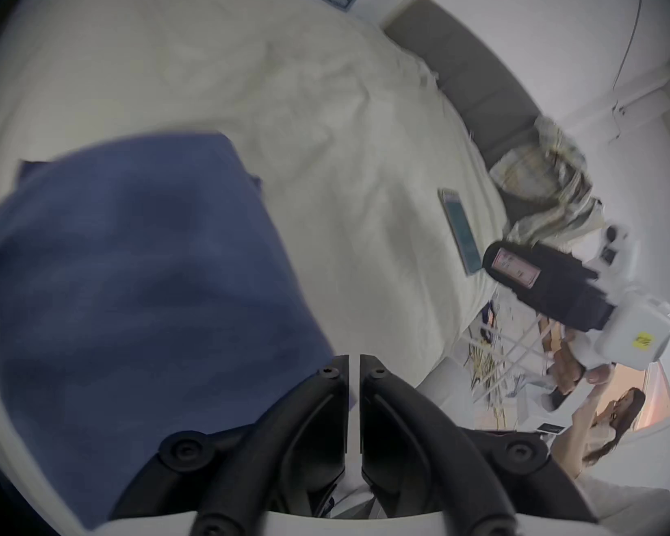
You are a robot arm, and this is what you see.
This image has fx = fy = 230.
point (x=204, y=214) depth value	5.4 in
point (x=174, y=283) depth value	4.7 in
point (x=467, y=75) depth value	20.3 in
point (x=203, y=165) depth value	5.6 in
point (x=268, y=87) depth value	7.7 in
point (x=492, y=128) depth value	20.7 in
